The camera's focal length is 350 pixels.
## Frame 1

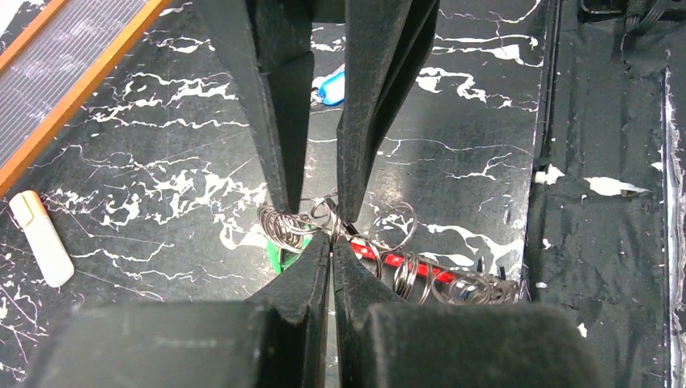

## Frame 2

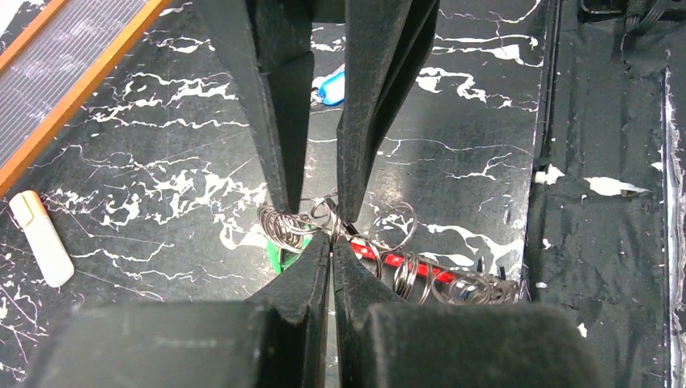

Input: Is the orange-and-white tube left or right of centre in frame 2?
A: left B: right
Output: A
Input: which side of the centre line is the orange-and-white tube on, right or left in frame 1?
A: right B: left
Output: B
